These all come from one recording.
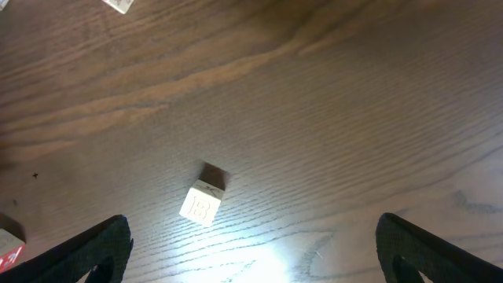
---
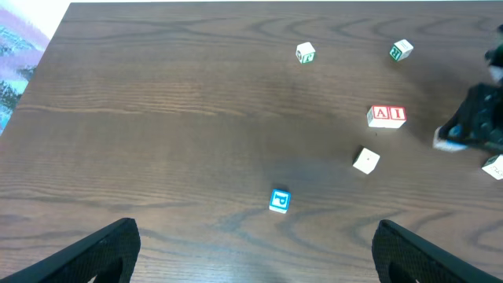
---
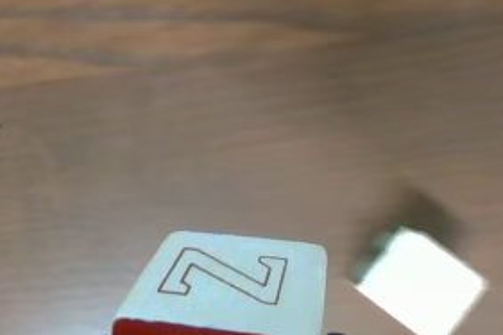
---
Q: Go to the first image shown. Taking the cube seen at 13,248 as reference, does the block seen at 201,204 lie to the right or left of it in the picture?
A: right
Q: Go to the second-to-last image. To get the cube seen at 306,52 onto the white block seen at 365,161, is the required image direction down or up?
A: down
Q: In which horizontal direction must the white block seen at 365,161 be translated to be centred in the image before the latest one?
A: left
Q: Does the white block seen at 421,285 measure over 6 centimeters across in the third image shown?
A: nope
